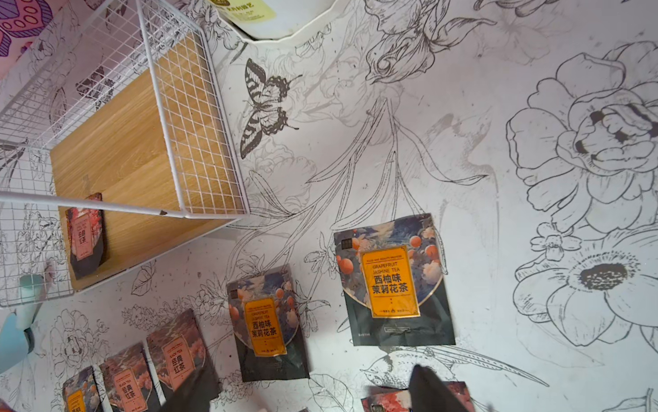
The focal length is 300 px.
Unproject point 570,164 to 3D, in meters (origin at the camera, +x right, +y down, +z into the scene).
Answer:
(0.156, -0.025, 0.207)

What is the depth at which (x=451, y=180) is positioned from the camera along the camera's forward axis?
0.231m

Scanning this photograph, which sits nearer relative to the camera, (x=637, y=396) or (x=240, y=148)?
(x=637, y=396)

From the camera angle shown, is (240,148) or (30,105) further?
(30,105)

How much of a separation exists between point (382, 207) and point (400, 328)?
89 mm

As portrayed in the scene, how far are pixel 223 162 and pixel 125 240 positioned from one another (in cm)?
16.7

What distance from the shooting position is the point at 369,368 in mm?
246

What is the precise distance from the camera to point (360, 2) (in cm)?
26.2

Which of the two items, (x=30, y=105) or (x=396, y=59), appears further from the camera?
(x=30, y=105)

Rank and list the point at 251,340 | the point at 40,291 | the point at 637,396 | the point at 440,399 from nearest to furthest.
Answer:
the point at 440,399
the point at 637,396
the point at 251,340
the point at 40,291

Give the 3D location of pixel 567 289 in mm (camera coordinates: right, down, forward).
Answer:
(153, 51, 204)

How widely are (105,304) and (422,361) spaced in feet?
1.272

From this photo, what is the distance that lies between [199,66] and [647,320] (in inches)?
15.44

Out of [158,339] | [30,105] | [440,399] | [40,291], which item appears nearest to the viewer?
[440,399]

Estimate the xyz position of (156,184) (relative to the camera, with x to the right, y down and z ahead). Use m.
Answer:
(-0.192, -0.022, 0.323)

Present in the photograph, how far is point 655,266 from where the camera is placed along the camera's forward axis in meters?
0.191

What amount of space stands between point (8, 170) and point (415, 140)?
0.646 metres

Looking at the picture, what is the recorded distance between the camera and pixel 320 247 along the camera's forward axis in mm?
266

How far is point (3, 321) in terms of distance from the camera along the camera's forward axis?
46.5 cm

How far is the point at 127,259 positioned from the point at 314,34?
308 millimetres

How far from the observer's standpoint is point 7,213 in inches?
18.51

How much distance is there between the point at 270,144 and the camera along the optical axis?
0.289 meters

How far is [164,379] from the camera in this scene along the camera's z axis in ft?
1.060
